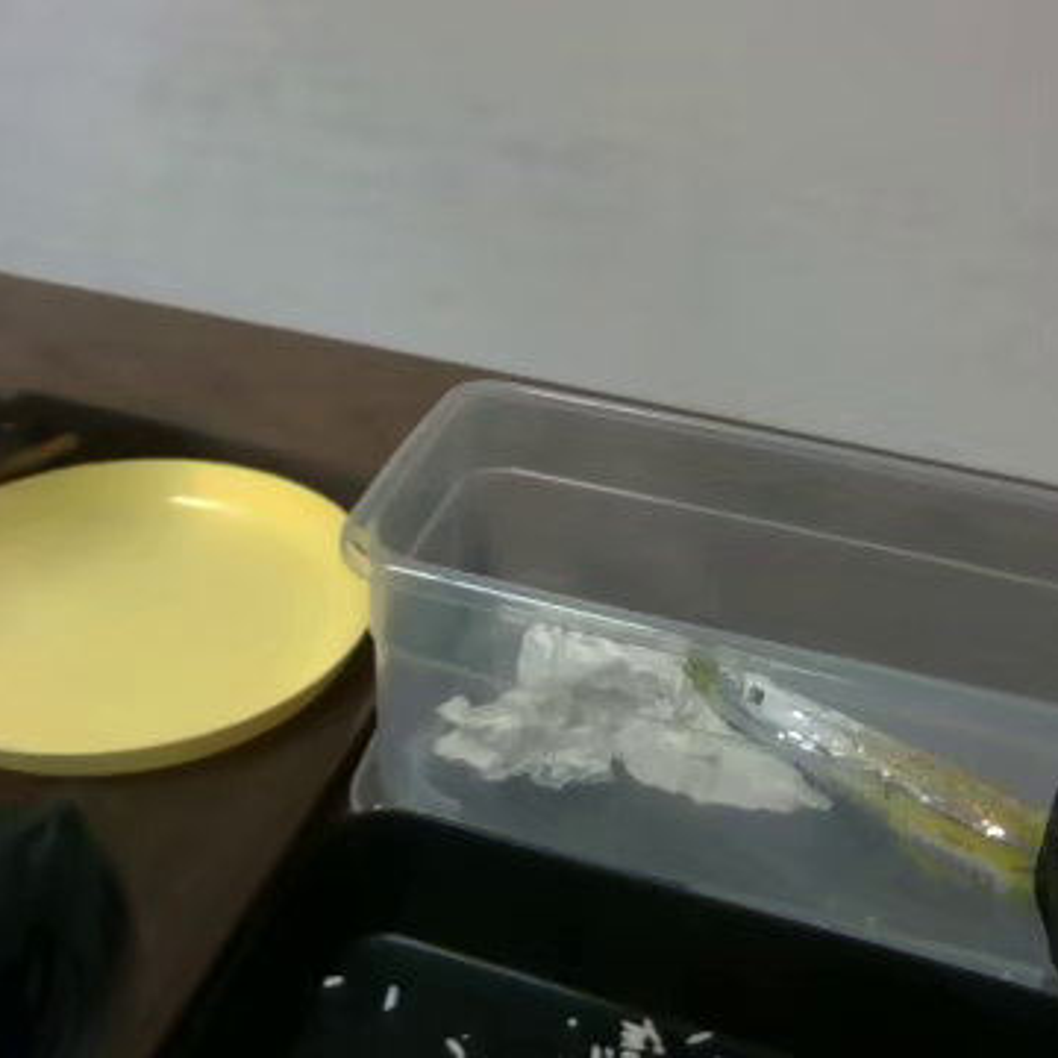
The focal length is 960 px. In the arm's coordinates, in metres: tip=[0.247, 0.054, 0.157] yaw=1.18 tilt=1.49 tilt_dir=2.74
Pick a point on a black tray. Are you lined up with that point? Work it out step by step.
Black tray: pixel (536, 950)
Going straight down, the gripper lands: below the picture
Offset right in the picture ~ 0.010 m
Offset up in the picture ~ 0.102 m
Picture right, in the arm's axes = (cos(yaw), sin(yaw)) = (cos(1.18), sin(1.18)) = (0.381, 0.925)
Picture up, in the arm's axes = (-sin(yaw), cos(yaw)) = (-0.925, 0.381)
Move = offset right * picture right + offset up * picture up = 0.010 * (0.381, 0.925) + 0.102 * (-0.925, 0.381) = (-0.091, 0.048) m
New position = tip + move = (0.247, 0.054) + (-0.091, 0.048) = (0.156, 0.102) m
Distance to move = sqrt((-0.091)**2 + 0.048**2) = 0.103 m
Lined up (within 0.02 m)? 0.103 >= 0.02, so no
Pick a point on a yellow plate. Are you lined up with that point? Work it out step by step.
Yellow plate: pixel (110, 615)
Going straight down, the gripper lands: below the picture
Offset right in the picture ~ -0.158 m
Offset up in the picture ~ 0.236 m
Picture right, in the arm's axes = (cos(yaw), sin(yaw)) = (cos(1.18), sin(1.18)) = (0.381, 0.925)
Picture up, in the arm's axes = (-sin(yaw), cos(yaw)) = (-0.925, 0.381)
Move = offset right * picture right + offset up * picture up = -0.158 * (0.381, 0.925) + 0.236 * (-0.925, 0.381) = (-0.278, -0.056) m
New position = tip + move = (0.247, 0.054) + (-0.278, -0.056) = (-0.031, -0.002) m
Distance to move = sqrt((-0.278)**2 + (-0.056)**2) = 0.284 m
Lined up (within 0.02 m)? 0.284 >= 0.02, so no
